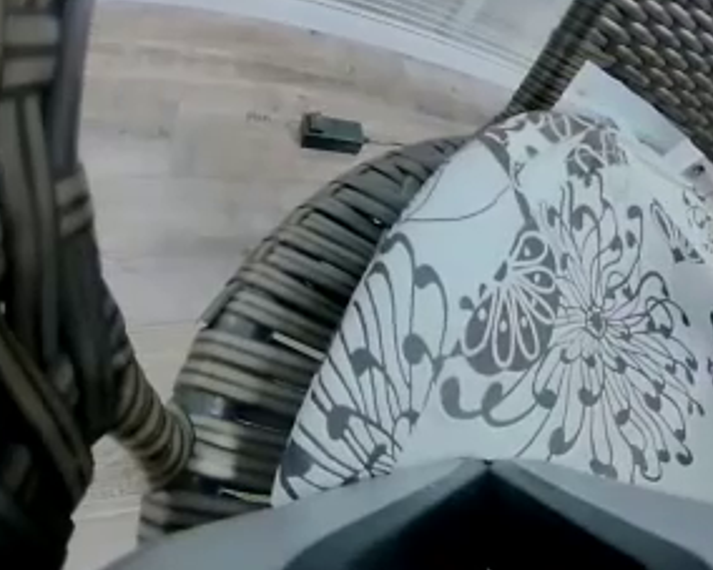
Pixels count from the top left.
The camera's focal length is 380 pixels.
In terms of distance to the camera, between the spot at 352,259 and the spot at 508,18 the larger belongs to the spot at 508,18.
In the real scene, the spot at 269,380 and the spot at 352,259 are separated by 4 cm, point to point.
The spot at 475,290 lies at roughly 11 cm from the camera.
Looking through the camera, the spot at 174,94 is about 59 cm away.
The camera sees the spot at 460,287 at a depth of 11 cm.
The distance from the camera to the spot at 194,295 comes out to 48 cm.
In this image, the depth of the spot at 269,380 is roughly 9 cm.
